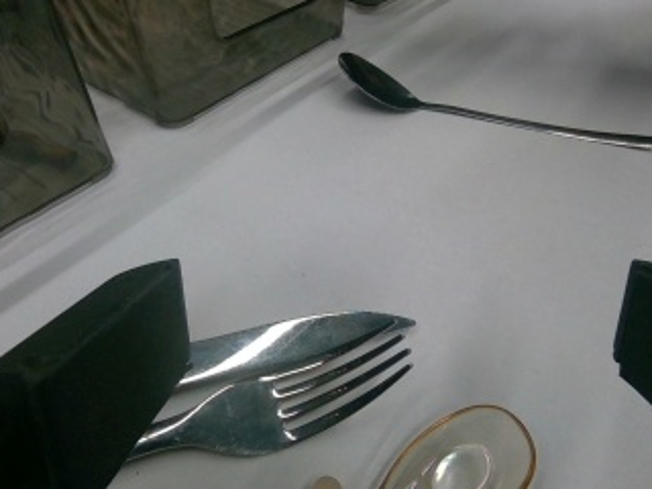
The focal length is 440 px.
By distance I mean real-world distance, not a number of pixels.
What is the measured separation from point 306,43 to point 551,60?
0.172 m

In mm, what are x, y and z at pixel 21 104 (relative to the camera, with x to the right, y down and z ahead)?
(-102, -47, 157)

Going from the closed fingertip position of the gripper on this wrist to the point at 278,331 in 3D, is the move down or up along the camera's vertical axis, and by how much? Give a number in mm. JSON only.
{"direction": "down", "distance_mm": 22}

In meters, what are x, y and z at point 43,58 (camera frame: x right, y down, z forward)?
(-0.095, -0.063, 0.156)

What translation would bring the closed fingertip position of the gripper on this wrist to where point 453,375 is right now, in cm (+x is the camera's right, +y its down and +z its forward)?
(2.4, 3.6, 3.1)

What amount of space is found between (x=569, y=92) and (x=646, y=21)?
17.2cm

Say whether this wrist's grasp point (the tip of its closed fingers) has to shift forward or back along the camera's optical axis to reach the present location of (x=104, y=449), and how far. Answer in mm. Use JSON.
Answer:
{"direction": "back", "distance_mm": 49}

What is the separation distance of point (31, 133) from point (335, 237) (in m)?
0.115

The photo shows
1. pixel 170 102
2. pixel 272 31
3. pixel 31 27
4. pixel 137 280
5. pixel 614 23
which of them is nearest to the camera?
pixel 137 280

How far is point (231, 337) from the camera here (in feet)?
0.486

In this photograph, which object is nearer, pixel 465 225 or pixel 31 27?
pixel 31 27

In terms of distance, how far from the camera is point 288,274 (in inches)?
6.65

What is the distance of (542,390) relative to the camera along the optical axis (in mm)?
141

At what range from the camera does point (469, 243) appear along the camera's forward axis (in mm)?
182

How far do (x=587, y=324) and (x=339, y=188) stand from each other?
116 millimetres

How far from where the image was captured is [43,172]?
175mm

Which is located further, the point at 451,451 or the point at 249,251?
the point at 249,251

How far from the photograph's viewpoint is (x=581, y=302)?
164 millimetres

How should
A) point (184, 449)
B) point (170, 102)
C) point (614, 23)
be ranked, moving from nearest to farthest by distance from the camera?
point (184, 449), point (170, 102), point (614, 23)

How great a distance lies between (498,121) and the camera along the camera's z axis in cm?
24.3

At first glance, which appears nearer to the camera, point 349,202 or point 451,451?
point 451,451

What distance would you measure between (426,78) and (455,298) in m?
0.164

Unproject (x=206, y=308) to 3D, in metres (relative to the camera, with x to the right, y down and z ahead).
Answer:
(-0.041, 0.022, 0.158)

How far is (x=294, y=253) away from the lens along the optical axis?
0.576 ft

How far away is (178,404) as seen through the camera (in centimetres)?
13.2

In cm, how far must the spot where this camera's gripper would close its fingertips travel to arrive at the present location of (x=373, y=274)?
5.8

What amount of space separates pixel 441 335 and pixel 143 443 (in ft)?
0.320
